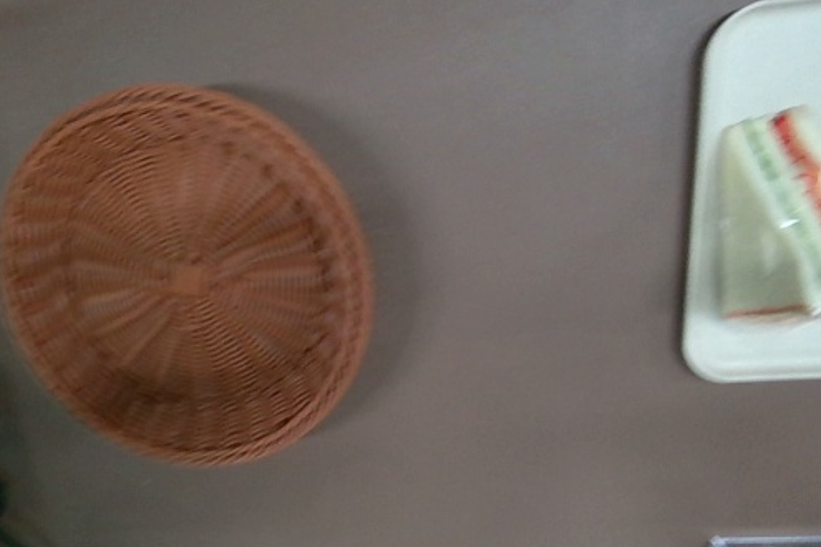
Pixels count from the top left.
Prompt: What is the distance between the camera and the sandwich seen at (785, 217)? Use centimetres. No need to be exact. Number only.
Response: 45

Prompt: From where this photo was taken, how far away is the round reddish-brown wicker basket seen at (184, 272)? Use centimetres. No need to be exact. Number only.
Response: 52

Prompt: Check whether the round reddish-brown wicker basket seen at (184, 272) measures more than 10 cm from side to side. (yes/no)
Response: Yes.

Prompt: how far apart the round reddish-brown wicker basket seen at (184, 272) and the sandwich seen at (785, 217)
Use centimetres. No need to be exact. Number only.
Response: 44

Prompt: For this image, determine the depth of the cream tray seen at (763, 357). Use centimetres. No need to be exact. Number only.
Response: 49

